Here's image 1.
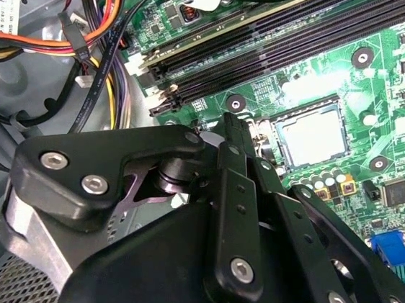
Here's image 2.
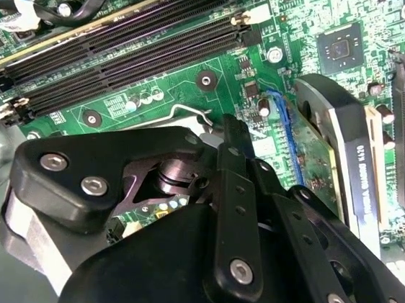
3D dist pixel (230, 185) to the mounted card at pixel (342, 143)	42mm
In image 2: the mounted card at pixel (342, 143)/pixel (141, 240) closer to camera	pixel (141, 240)
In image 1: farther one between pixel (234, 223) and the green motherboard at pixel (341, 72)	the green motherboard at pixel (341, 72)
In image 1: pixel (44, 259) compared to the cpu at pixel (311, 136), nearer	pixel (44, 259)
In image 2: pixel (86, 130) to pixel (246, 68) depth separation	28mm
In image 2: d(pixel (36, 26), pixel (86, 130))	66mm
